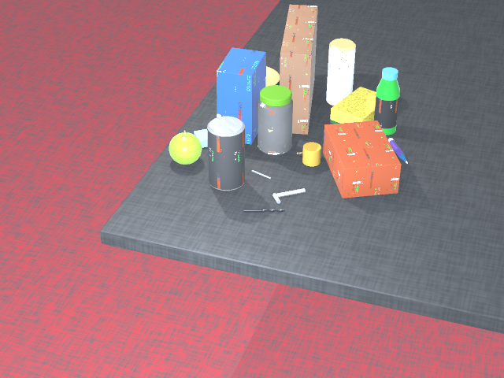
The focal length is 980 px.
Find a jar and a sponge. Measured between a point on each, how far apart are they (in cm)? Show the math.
Jar: at (275, 120), depth ≈ 180.6 cm
Sponge: at (354, 107), depth ≈ 194.2 cm
Offset across the image ≈ 16.5 cm
Depth offset = 194.2 − 180.6 = 13.6 cm
Total distance = √(offset across the image² + depth offset²) = √(16.5² + 13.6²) = 21.4 cm
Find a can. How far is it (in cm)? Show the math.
Position in the image: (226, 153)
Edge pixels: (226, 116), (226, 190)
Span in the image = 190 − 116 = 74 px
Actual span ≈ 13.3 cm
Distance from the camera = focal length × actual span / span in the image = 980 × 13.3 / 74 = 176.1 cm
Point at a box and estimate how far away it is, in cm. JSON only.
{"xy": [299, 62], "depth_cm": 183.3}
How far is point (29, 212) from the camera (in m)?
2.861
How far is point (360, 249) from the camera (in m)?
1.622
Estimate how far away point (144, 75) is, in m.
3.563
